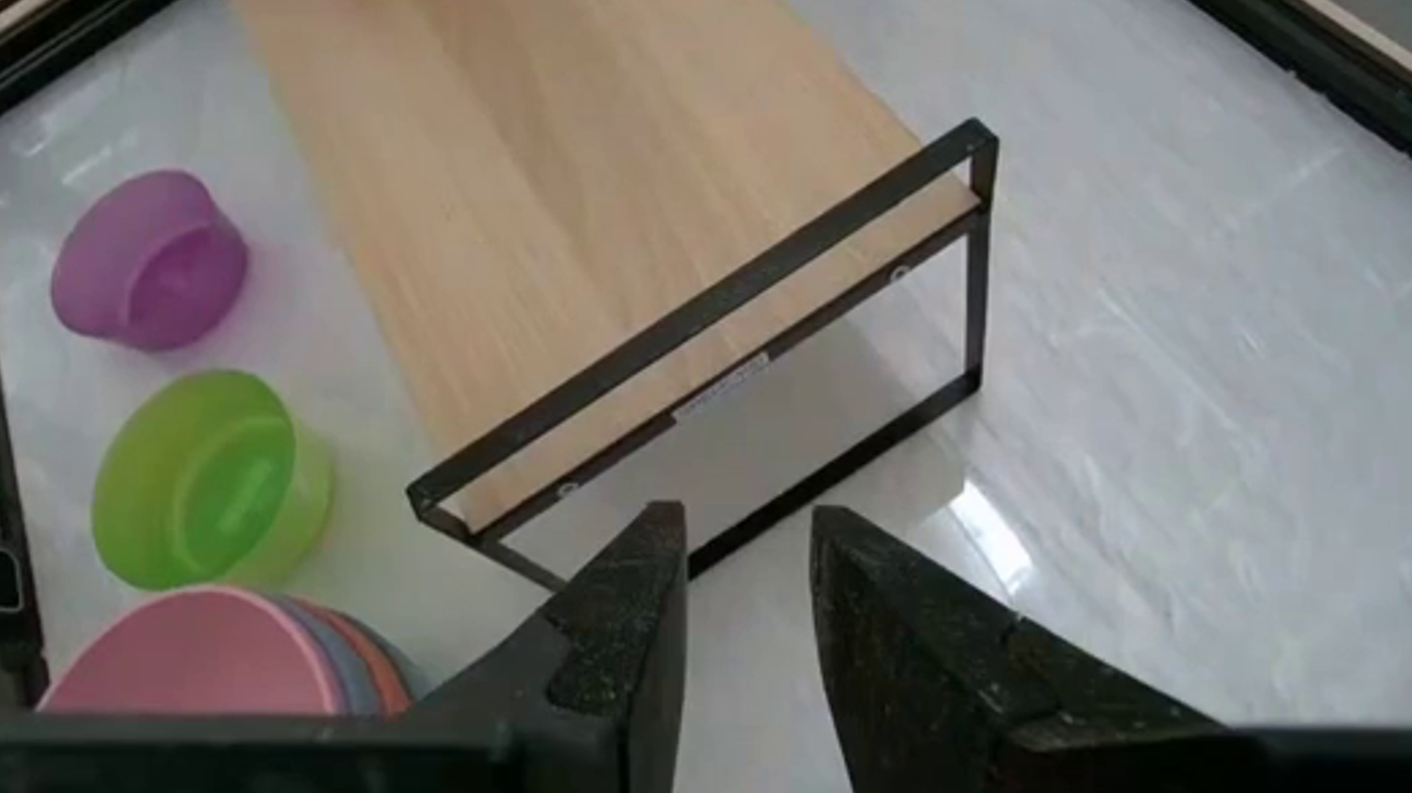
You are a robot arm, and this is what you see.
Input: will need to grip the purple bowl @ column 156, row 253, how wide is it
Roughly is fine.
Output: Around 5 inches across.
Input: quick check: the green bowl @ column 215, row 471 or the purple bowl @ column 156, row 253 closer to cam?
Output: The green bowl is closer to the camera.
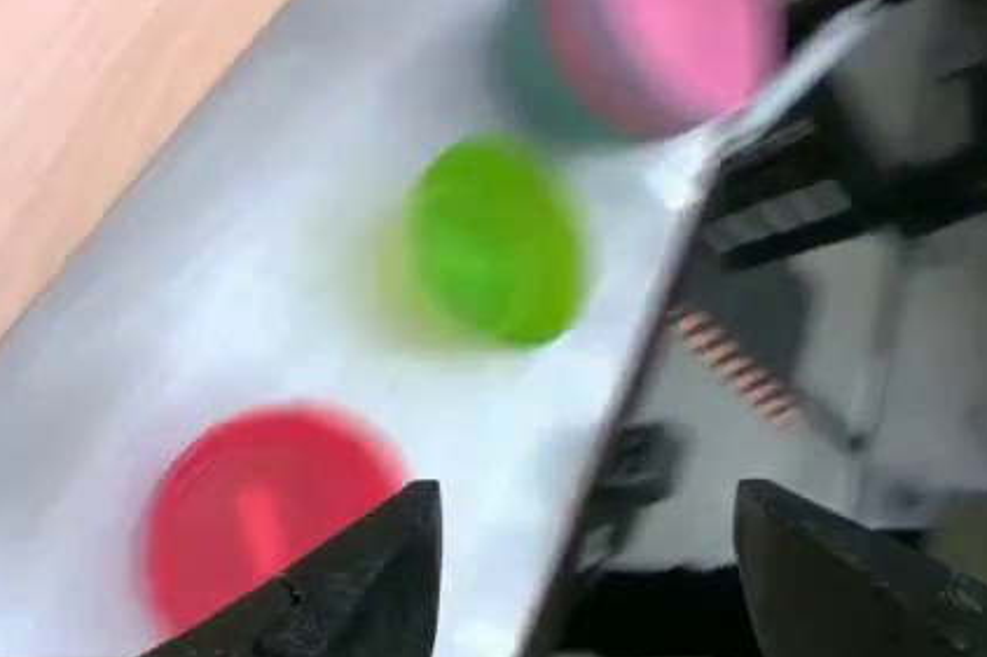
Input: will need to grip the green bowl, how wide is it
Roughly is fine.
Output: Around 4 inches across.
